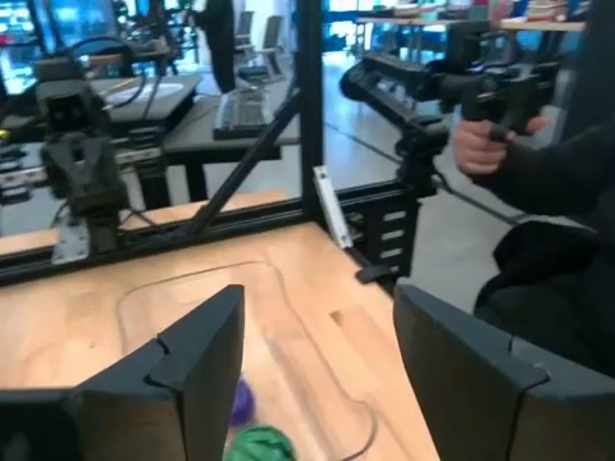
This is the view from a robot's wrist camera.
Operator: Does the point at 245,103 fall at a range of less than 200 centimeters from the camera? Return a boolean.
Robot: true
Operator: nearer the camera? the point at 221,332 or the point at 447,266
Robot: the point at 221,332
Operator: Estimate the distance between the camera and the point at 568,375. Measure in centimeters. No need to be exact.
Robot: 6 centimeters
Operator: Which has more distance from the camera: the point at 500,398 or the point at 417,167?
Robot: the point at 417,167
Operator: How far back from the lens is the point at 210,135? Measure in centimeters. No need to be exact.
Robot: 102 centimeters
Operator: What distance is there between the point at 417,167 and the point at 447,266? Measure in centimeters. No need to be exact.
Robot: 135 centimeters
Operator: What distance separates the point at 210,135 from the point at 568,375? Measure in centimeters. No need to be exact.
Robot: 103 centimeters
